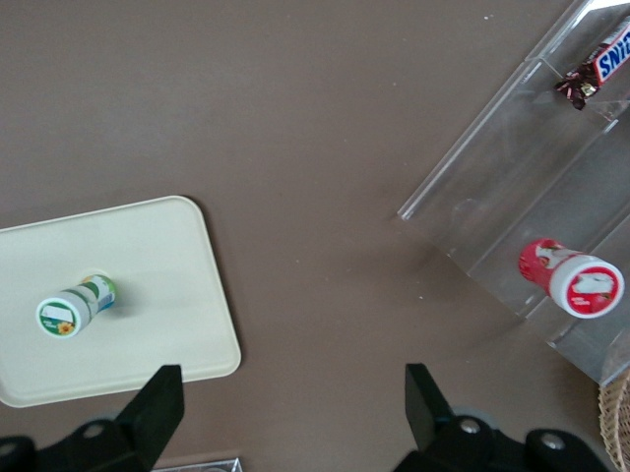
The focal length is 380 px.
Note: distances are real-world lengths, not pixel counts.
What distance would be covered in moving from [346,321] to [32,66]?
50.8 cm

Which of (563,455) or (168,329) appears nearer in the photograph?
(563,455)

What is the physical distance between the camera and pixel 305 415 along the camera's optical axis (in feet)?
1.875

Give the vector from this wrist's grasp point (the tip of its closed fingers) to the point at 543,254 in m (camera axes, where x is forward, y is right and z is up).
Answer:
(0.219, 0.232, 0.036)

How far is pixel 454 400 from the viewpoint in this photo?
1.833ft

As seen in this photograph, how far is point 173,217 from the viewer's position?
49.5cm

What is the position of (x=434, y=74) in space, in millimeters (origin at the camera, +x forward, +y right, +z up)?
(445, 136, 192)

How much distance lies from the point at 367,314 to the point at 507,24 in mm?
393

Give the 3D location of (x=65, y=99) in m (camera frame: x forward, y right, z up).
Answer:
(0.463, -0.313, 0.169)

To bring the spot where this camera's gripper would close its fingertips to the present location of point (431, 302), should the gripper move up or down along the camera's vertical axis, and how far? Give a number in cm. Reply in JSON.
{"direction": "down", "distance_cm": 3.7}

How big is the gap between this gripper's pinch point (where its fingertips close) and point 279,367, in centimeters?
42.3

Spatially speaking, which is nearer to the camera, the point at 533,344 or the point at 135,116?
the point at 135,116

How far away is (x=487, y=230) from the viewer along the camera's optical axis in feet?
1.611

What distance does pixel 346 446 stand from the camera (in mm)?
584

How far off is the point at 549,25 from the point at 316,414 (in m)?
0.593

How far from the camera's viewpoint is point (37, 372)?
56.3 centimetres

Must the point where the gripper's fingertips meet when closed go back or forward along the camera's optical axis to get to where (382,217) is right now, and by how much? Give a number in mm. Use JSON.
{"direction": "forward", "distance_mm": 336}

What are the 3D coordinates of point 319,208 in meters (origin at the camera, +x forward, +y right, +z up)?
(0.490, 0.000, 0.036)

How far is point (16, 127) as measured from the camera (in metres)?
0.473

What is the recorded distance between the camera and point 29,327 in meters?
0.543

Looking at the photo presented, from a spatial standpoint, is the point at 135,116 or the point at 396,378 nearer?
the point at 135,116

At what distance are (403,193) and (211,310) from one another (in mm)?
305

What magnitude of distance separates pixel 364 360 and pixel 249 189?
0.291m

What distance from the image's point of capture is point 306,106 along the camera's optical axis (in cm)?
45.8

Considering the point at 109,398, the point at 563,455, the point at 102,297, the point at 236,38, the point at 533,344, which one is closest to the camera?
the point at 563,455

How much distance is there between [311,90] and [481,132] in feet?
0.698

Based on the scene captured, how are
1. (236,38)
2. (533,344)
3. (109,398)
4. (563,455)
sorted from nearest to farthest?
1. (563,455)
2. (236,38)
3. (533,344)
4. (109,398)
